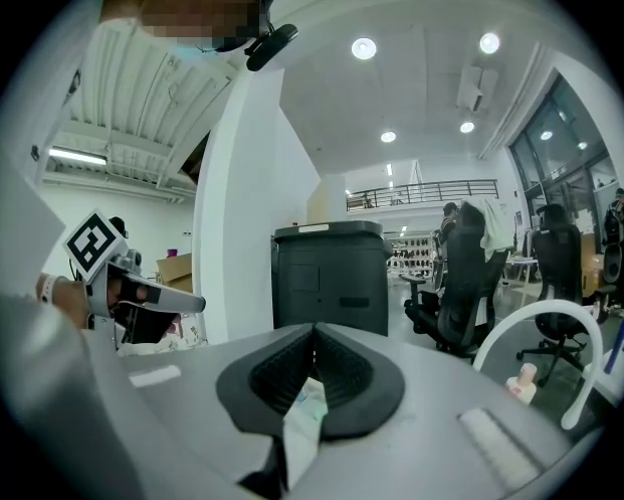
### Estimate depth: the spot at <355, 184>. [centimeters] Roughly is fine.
From where the picture was taken, the spot at <355, 184> is about 595 cm away.

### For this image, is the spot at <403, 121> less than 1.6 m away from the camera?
nope

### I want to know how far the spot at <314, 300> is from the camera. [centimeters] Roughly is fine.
The spot at <314, 300> lies at roughly 64 cm from the camera.

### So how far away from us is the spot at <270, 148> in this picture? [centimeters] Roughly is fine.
Measured from the camera, the spot at <270, 148> is 68 cm away.

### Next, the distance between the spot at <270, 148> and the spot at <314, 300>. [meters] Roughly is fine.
The distance from the spot at <270, 148> to the spot at <314, 300> is 0.78 m.

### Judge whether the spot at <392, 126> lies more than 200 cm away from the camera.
yep

